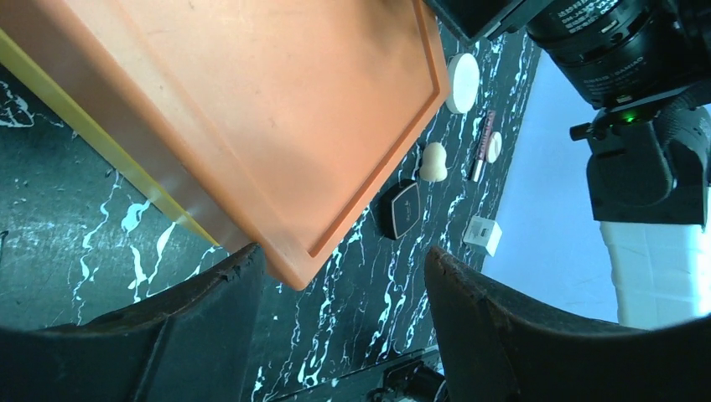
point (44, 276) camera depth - 21.6 centimetres.
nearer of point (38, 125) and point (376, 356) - Point (38, 125).
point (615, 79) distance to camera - 21.0 centimetres.
